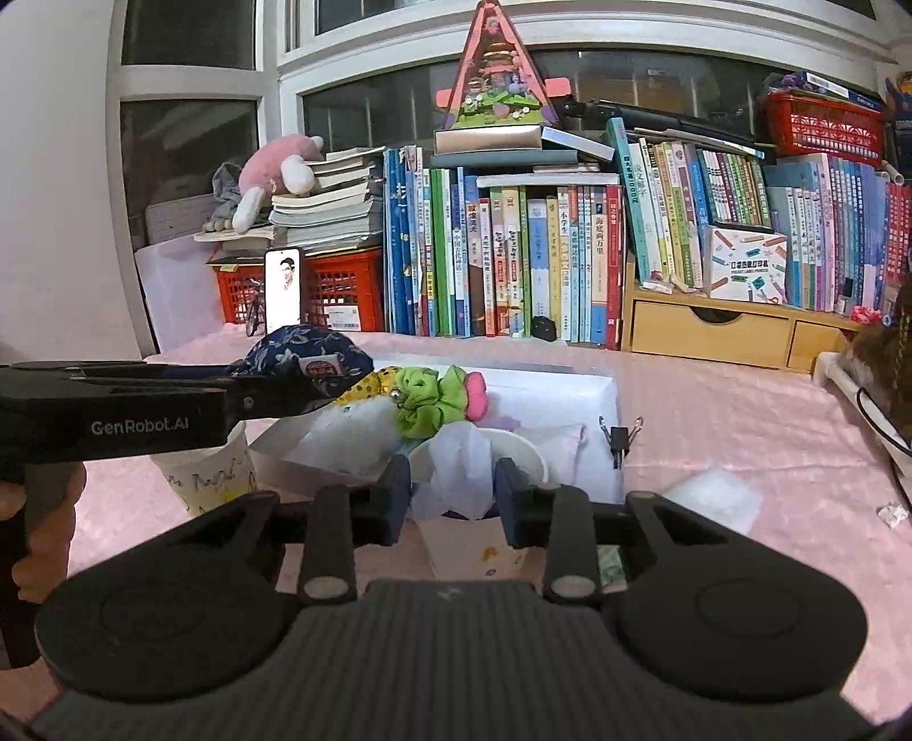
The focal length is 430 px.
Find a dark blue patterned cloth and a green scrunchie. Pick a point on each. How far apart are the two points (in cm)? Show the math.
Dark blue patterned cloth: at (324, 358), depth ≈ 19.0 cm
Green scrunchie: at (432, 402), depth ≈ 35.1 cm
Offset in the image plane ≈ 5.5 cm
Depth offset = 35.1 - 19.0 = 16.1 cm
Straight-line distance = sqrt(offset in the image plane^2 + depth offset^2) = sqrt(5.5^2 + 16.1^2) = 17.0 cm
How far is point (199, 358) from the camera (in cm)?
61.6
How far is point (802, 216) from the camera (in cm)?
39.1
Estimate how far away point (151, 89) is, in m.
0.51
